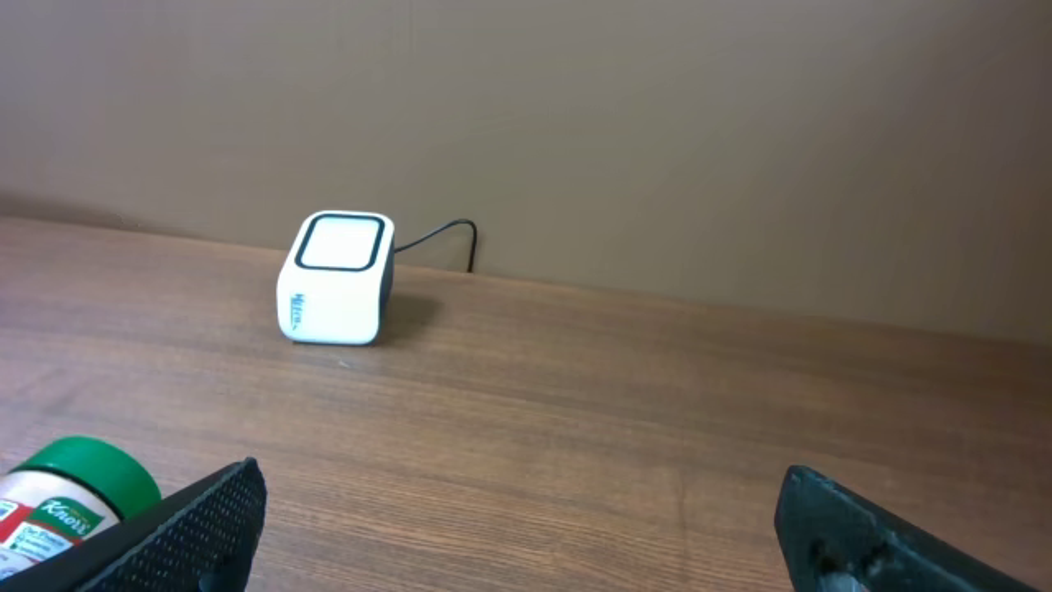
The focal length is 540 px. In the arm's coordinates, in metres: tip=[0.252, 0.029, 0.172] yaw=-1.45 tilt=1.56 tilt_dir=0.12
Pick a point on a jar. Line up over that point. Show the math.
Jar: at (83, 487)
Where the gripper would land: below the picture
Error right in the picture: about -0.194 m
Error up in the picture: about 0.111 m
Picture right, in the arm's axes = (cos(yaw), sin(yaw)) = (cos(-1.45), sin(-1.45)) = (0.121, -0.993)
Picture up, in the arm's axes = (-sin(yaw), cos(yaw)) = (0.993, 0.121)
Move = error right * picture right + error up * picture up = -0.194 * (0.121, -0.993) + 0.111 * (0.993, 0.121) = (0.087, 0.206) m
New position = tip + move = (0.252, 0.029) + (0.087, 0.206) = (0.339, 0.235) m
Length of the move = sqrt(0.087^2 + 0.206^2) = 0.224 m
Lined up already (within 0.02 m)? 0.224 >= 0.02, so no
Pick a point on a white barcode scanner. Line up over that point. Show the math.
White barcode scanner: at (337, 272)
Where the gripper would land: below the picture
Error right in the picture: about -0.154 m
Error up in the picture: about 0.362 m
Picture right, in the arm's axes = (cos(yaw), sin(yaw)) = (cos(-1.45), sin(-1.45)) = (0.121, -0.993)
Picture up, in the arm's axes = (-sin(yaw), cos(yaw)) = (0.993, 0.121)
Move = error right * picture right + error up * picture up = -0.154 * (0.121, -0.993) + 0.362 * (0.993, 0.121) = (0.341, 0.197) m
New position = tip + move = (0.252, 0.029) + (0.341, 0.197) = (0.593, 0.226) m
Length of the move = sqrt(0.341^2 + 0.197^2) = 0.394 m
Lined up already (within 0.02 m)? 0.394 >= 0.02, so no
